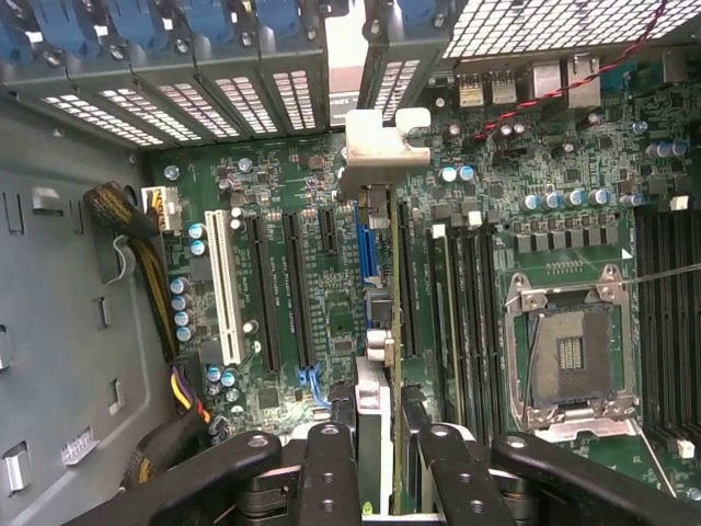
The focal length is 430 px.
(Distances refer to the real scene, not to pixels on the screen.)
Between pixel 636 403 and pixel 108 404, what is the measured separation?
28.9 centimetres

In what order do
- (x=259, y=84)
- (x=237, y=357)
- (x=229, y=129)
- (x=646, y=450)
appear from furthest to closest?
(x=646, y=450)
(x=237, y=357)
(x=229, y=129)
(x=259, y=84)

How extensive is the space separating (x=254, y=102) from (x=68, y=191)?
0.085 meters

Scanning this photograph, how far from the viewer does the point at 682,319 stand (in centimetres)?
25.6

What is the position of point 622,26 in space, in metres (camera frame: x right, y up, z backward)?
(0.123, 0.108, -0.191)

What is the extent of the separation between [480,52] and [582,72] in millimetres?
58

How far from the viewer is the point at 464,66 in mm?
216

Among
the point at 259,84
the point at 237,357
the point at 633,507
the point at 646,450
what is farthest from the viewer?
the point at 646,450

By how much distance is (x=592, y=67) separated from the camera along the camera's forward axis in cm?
21.6

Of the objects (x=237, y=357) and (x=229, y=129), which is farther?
(x=237, y=357)

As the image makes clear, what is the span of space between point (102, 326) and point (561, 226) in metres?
0.246

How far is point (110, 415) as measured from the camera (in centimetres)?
18.8

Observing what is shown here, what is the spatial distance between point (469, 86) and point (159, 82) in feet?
0.515

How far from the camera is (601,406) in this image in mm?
258

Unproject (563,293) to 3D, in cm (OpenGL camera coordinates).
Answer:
(12.6, -1.4, -25.2)

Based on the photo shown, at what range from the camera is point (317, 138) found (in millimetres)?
244

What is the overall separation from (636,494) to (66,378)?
0.595 ft

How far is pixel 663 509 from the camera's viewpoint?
3.03 inches

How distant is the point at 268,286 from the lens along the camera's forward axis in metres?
0.246

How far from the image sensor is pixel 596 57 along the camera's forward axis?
21.8cm

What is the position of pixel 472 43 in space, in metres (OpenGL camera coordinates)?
(0.056, 0.101, -0.193)

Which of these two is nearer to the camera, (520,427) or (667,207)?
(667,207)

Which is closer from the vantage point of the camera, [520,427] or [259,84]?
[259,84]
